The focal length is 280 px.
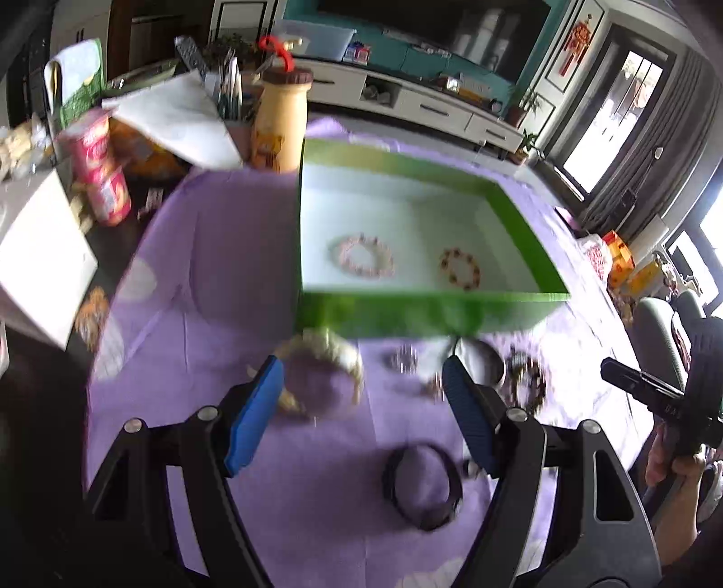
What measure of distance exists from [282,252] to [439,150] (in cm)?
181.4

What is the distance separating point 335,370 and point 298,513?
0.113m

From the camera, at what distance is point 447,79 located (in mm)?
1594

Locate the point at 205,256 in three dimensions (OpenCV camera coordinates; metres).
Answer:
(-0.146, -0.029, 0.230)

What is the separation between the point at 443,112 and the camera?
5.363 feet

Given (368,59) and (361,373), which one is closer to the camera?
(361,373)

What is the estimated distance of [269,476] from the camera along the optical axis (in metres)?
0.146

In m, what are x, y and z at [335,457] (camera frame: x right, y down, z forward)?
(-0.018, 0.119, 0.167)

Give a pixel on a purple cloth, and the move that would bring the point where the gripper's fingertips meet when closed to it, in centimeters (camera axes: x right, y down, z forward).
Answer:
[217,253], offset (-13.5, -6.6, 10.5)

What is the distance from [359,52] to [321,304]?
1878 mm

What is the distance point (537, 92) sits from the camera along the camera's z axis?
1666 millimetres

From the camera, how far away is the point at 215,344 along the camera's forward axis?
0.188 meters

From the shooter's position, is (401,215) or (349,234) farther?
(401,215)

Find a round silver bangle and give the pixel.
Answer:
(481, 362)

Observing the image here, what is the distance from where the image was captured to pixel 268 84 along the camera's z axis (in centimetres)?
24.4

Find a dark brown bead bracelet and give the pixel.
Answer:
(527, 378)

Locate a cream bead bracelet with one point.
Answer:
(326,362)

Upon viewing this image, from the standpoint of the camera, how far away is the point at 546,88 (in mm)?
1622

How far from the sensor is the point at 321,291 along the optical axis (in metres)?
0.158

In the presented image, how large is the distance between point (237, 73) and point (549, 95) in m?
2.835

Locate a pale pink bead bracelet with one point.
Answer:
(365,257)

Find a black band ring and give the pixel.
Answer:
(423, 486)

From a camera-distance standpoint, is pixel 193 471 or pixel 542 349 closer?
pixel 193 471
